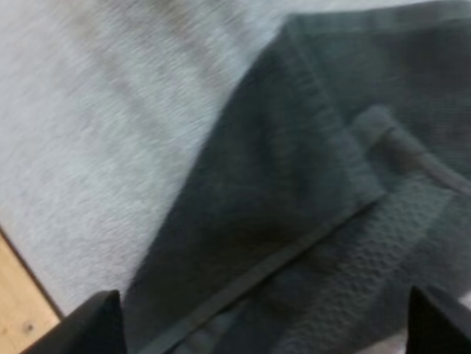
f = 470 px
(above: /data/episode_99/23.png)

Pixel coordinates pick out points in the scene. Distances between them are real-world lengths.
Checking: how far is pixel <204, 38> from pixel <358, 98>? The distance of pixel <204, 38> from pixel <358, 98> is about 4.0 inches.
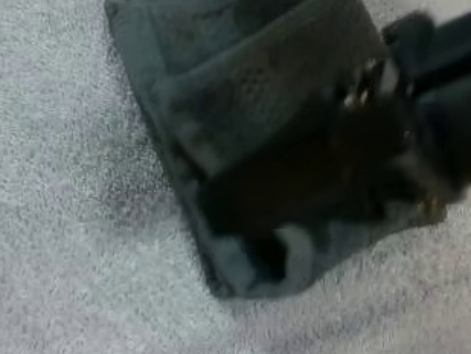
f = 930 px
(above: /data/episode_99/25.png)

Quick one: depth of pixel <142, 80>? Pixel <142, 80> is at a depth of 17.5 inches.
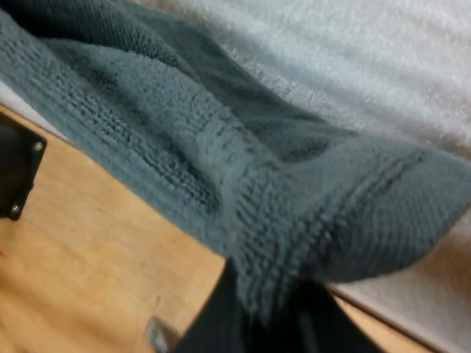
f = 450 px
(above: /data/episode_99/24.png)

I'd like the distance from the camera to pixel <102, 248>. Pixel <102, 248> appears at a camera distance of 17.3 inches.
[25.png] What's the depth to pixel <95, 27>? The camera sees pixel <95, 27> at a depth of 17.6 inches.
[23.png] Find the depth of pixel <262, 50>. In camera coordinates, pixel <262, 50> has a depth of 11.6 inches.
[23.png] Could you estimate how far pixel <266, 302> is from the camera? The estimated depth of pixel <266, 302> from the camera is 11.7 inches.
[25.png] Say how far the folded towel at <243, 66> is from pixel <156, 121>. The Euclidean distance from the folded towel at <243, 66> to pixel <156, 121> measures 2.1 inches.
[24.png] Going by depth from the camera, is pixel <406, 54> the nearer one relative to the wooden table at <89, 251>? yes
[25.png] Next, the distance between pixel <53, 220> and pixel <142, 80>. Measured in 3D, the distance from pixel <53, 220> to pixel <142, 80> is 3.2 inches.
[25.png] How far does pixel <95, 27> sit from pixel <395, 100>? distance from pixel <395, 100> to pixel <95, 27> is roughly 7.3 inches
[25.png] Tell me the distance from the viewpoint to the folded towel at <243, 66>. The folded towel at <243, 66> appears at a camera distance of 18.2 inches.
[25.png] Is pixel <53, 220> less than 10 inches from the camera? no
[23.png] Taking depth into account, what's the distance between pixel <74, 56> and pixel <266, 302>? The real-world distance between pixel <74, 56> and pixel <266, 302> is approximately 7.5 inches.
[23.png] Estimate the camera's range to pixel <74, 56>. From the lens, pixel <74, 56> is about 11.3 inches away.
